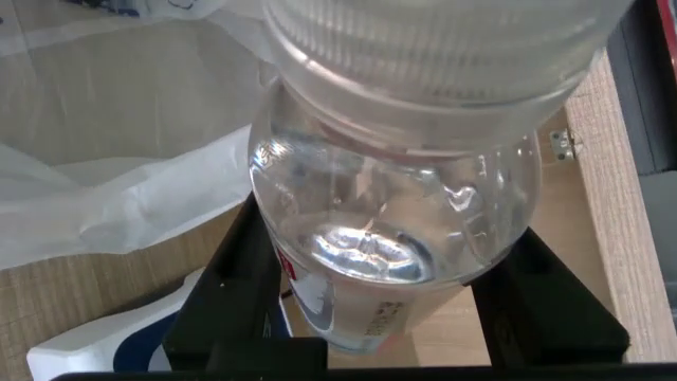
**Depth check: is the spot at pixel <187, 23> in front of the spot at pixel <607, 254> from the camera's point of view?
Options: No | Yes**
No

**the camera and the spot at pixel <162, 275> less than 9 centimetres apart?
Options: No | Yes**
No

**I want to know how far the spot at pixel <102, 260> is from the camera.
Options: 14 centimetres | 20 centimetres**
20 centimetres

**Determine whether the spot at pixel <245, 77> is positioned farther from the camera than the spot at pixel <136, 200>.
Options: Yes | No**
Yes

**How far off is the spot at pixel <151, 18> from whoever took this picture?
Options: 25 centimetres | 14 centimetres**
25 centimetres

